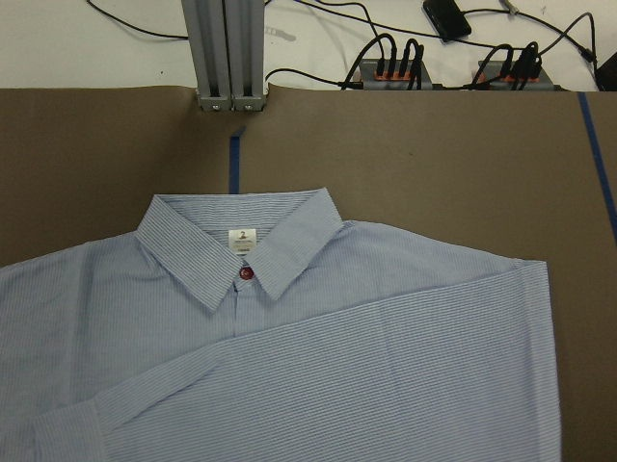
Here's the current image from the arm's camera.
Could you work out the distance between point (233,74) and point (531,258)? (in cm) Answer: Approx. 34.2 centimeters.
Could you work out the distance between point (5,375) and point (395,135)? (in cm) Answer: Approx. 42.4 centimeters.
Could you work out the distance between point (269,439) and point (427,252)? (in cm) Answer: Approx. 22.4 centimeters.
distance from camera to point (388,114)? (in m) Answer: Approx. 0.484 meters.
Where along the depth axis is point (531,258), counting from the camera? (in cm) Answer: Approx. 44.9 centimeters.
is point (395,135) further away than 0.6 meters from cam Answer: No.
